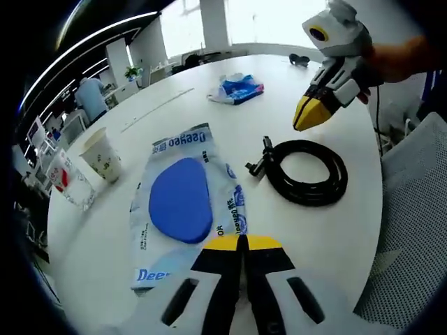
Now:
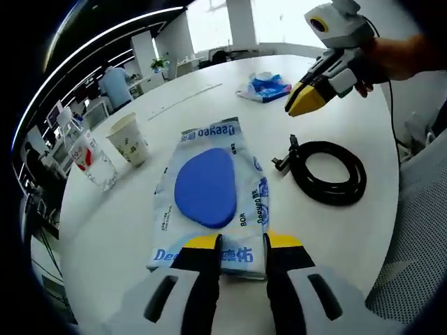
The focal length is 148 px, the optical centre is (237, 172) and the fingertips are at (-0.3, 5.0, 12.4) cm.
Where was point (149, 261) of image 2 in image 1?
[132, 283]
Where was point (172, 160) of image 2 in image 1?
[145, 174]
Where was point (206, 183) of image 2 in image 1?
[179, 197]
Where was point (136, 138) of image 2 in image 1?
[108, 154]
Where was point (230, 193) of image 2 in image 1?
[204, 205]
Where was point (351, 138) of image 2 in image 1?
[329, 135]
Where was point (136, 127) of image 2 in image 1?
[107, 142]
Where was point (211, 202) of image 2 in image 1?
[187, 216]
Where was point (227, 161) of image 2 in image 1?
[199, 171]
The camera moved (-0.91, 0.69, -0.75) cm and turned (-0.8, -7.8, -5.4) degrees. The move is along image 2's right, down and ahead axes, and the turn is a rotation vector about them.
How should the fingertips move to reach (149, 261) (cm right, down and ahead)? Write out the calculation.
In image 1: (132, 283)
Lens distortion: too large to triangulate
Depth ≈ 11.7 cm
Right of the camera ≈ -9.7 cm
Down from the camera ≈ 9.8 cm
Offset = (right, down, depth) - fingertips = (-9.7, 9.8, 11.7) - (-0.3, 5.0, 12.4) = (-9.4, 4.8, -0.7) cm
Between the fingers? no
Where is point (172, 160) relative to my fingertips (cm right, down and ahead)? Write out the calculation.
In image 1: (145, 174)
Lens distortion: too large to triangulate
Depth ≈ 20.6 cm
Right of the camera ≈ -9.9 cm
Down from the camera ≈ -1.8 cm
Offset = (right, down, depth) - fingertips = (-9.9, -1.8, 20.6) - (-0.3, 5.0, 12.4) = (-9.6, -6.8, 8.2) cm
Between the fingers? no
